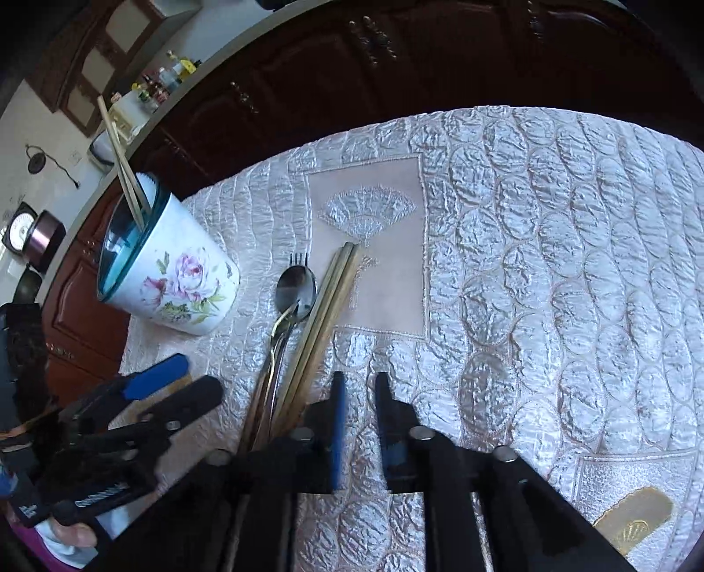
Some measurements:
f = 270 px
* **the spot at pixel column 315, row 94 or the spot at pixel column 326, row 281 farther away:** the spot at pixel column 315, row 94
* **true distance the spot at pixel column 153, row 192 to the spot at pixel column 449, row 297:** 23.5 cm
* **distance from camera to the spot at pixel column 210, row 313:** 23.1 cm
* **the spot at pixel column 567, row 390 distance from viewpoint:** 10.4 cm
* **nearest pick (the spot at pixel column 449, row 297, the spot at pixel column 341, row 388):** the spot at pixel column 341, row 388
* **the spot at pixel column 153, row 192 camera distance:** 15.8 cm
* **range the spot at pixel column 315, row 94 to the spot at pixel column 341, row 388:** 81.9 cm
